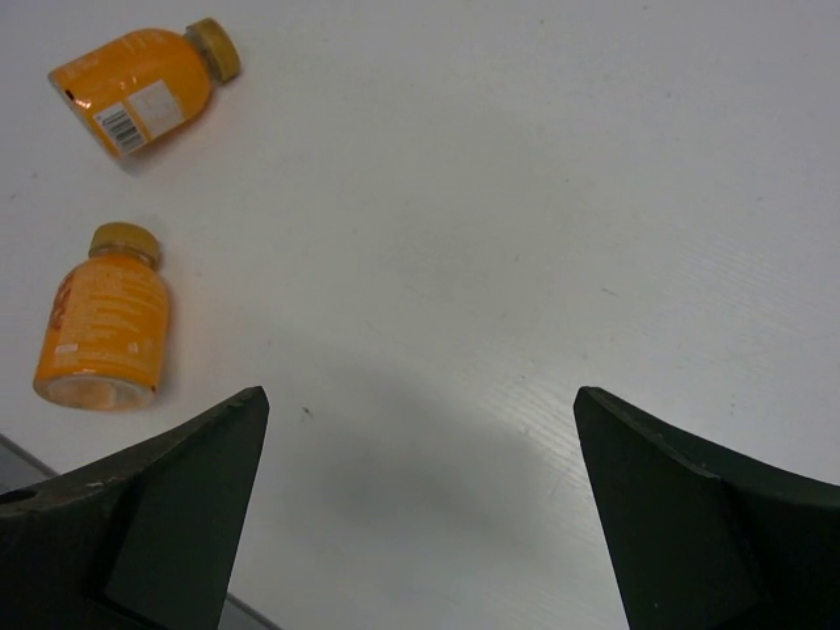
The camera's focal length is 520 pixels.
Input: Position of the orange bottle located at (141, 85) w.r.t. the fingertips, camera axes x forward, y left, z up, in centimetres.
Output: (19.0, 18.7, 17.8)
